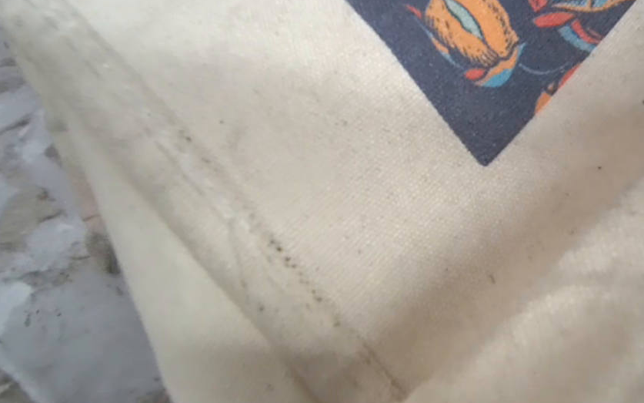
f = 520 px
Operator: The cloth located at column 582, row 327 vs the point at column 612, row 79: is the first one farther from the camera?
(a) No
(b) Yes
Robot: (a)
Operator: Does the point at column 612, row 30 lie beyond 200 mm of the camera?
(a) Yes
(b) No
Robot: (b)
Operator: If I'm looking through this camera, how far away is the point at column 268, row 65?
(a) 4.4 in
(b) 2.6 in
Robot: (a)
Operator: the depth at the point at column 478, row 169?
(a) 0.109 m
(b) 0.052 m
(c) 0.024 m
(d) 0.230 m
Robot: (a)
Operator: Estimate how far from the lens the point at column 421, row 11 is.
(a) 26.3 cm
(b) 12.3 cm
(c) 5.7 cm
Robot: (b)
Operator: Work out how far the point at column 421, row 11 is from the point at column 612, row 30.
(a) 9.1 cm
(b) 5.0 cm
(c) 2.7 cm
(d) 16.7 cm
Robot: (b)
